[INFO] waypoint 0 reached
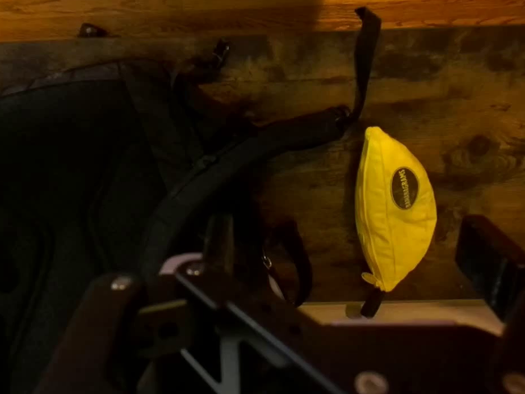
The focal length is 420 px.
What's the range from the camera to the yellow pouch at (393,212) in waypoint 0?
47 centimeters.
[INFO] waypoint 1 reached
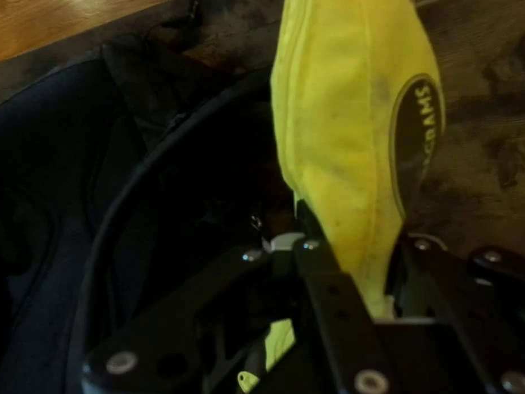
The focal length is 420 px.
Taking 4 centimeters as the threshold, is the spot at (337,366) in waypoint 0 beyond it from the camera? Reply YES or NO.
YES.
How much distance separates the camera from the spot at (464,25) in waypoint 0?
44 centimeters.
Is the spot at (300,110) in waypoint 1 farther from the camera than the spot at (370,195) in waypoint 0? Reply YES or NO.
NO.
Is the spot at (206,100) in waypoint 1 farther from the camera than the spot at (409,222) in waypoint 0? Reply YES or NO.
NO.
